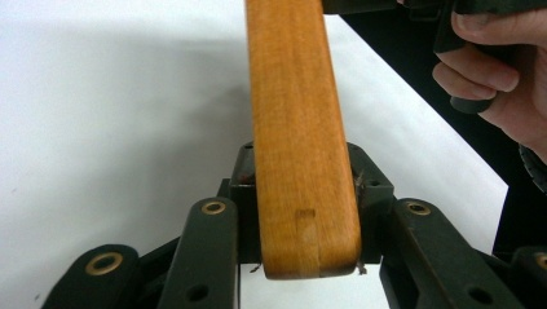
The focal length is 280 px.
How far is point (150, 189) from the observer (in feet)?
0.499

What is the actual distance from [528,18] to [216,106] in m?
0.180

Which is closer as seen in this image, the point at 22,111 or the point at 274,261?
the point at 274,261

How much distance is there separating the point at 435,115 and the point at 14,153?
17.06 inches

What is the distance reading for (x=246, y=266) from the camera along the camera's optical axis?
0.501ft

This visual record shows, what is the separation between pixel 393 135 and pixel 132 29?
0.265 metres

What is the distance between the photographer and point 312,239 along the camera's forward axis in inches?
2.73

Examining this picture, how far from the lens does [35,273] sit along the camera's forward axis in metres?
0.112

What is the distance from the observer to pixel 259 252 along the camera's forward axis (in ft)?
0.269

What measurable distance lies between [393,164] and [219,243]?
24.8 centimetres

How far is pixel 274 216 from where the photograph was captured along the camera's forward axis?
0.234 feet

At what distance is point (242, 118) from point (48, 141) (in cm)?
11.7

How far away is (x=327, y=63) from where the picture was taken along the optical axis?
8.4 cm

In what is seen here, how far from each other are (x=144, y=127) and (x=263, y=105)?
118mm

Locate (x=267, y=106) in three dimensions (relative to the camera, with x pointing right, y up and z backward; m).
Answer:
(-0.002, 0.014, -0.080)

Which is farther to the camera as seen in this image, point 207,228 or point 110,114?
point 110,114

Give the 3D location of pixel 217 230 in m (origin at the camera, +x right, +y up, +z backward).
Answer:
(-0.013, -0.018, -0.066)

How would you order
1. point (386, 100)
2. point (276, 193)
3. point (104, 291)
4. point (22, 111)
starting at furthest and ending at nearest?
point (386, 100) → point (22, 111) → point (276, 193) → point (104, 291)

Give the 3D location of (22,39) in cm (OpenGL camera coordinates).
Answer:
(-14.8, 6.8, -16.5)

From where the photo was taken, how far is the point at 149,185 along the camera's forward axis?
153mm

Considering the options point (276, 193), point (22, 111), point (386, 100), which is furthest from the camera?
point (386, 100)

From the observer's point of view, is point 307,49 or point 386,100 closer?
point 307,49

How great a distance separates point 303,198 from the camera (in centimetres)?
7.2
